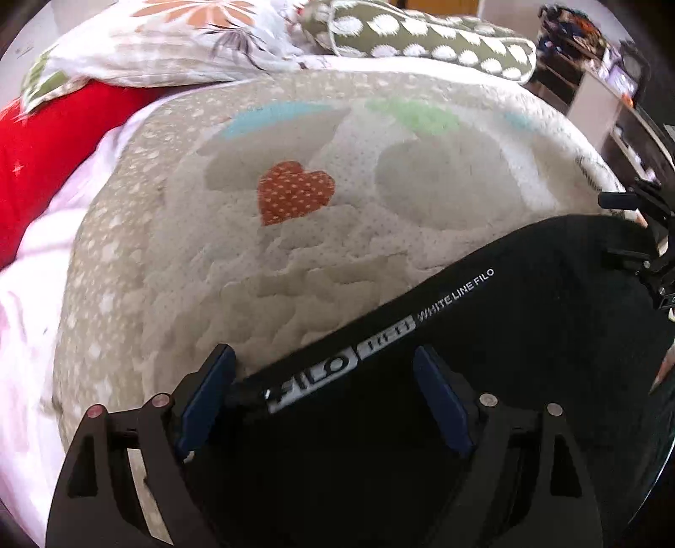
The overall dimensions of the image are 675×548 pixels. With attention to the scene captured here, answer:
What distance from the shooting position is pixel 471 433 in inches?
2.22

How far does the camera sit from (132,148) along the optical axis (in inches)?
7.70

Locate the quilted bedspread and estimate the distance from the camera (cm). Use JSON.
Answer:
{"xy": [321, 261], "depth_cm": 13.2}

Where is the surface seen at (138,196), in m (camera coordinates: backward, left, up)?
(-0.155, 0.142, 0.060)

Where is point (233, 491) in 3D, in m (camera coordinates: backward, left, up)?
(-0.085, 0.043, -0.101)

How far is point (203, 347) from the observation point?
0.381ft

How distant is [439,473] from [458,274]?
0.330ft

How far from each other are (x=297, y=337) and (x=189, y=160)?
15.6 centimetres

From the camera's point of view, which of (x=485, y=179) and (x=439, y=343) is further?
(x=485, y=179)

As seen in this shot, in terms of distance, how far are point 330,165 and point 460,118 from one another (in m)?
0.151

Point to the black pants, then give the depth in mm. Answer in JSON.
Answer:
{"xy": [485, 380], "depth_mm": 101}

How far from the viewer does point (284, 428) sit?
99 mm

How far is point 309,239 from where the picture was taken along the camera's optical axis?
0.448 feet

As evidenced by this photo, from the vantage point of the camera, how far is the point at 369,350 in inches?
4.39

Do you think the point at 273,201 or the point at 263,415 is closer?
the point at 263,415

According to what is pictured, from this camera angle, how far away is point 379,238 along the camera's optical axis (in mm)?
137

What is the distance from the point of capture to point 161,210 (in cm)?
14.6

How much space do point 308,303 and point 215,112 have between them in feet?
0.720
